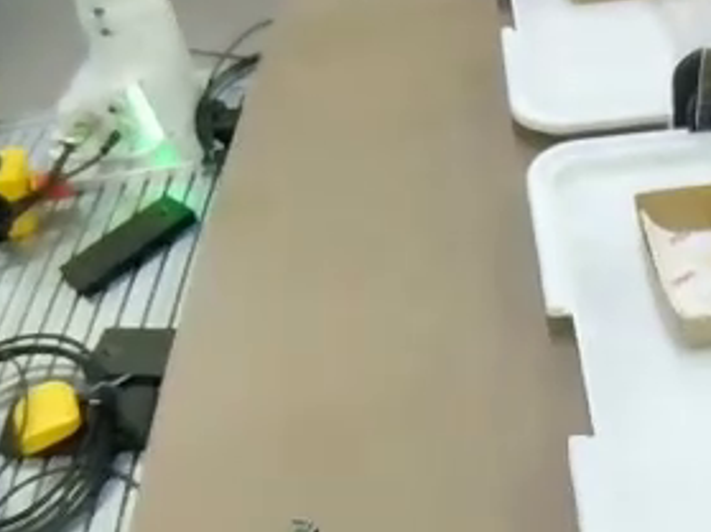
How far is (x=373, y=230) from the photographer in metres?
0.686

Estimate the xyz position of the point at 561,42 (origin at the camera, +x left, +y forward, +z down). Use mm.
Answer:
(-190, 841, -214)

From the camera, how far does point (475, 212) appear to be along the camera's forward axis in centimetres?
67.5

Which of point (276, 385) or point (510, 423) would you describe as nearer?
point (510, 423)

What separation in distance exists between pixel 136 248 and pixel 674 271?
594 millimetres

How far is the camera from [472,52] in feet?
2.845

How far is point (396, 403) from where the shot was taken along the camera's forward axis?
0.550m

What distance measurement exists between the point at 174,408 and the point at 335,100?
36.8 centimetres

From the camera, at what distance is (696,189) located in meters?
0.591

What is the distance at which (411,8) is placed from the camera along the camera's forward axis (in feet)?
3.197

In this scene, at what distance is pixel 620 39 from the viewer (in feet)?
2.710

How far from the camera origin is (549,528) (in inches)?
18.17

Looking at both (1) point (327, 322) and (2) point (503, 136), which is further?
(2) point (503, 136)

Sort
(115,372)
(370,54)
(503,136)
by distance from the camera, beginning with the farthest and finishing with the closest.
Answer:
1. (370,54)
2. (115,372)
3. (503,136)

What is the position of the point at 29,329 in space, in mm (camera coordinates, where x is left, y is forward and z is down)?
(342, 925, 63)

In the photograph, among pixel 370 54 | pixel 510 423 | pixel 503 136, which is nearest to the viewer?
pixel 510 423

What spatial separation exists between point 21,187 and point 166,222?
19.7cm

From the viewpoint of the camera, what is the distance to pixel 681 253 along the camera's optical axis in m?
0.580

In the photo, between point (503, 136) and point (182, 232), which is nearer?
point (503, 136)

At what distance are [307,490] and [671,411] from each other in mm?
211

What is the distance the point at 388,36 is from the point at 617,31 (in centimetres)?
23.4

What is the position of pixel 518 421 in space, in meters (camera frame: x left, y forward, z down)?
(-0.092, 0.520, 0.090)

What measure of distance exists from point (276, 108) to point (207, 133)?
25.6 centimetres
